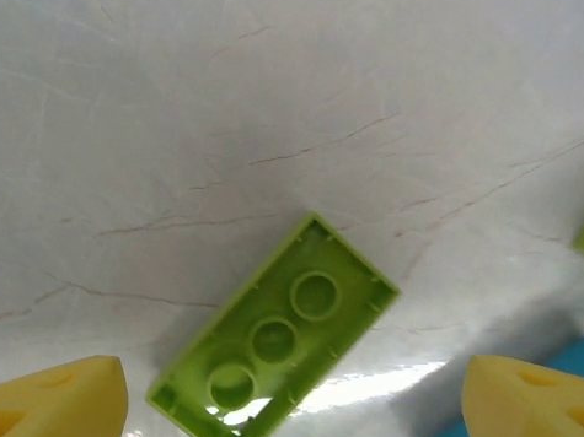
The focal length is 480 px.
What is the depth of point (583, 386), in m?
0.075
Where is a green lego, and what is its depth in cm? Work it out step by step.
Pixel: (317, 295)
Opposite edges: (189, 433), (356, 252)
Apparent size = √((356 - 189)² + (433 - 252)²) = 246 px
Real size ≈ 6.4 cm
Depth = focal length · real size / apparent size = 480 · 6.4 / 246 = 12.5 cm
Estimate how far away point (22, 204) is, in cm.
12.7
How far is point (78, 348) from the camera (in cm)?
13.1
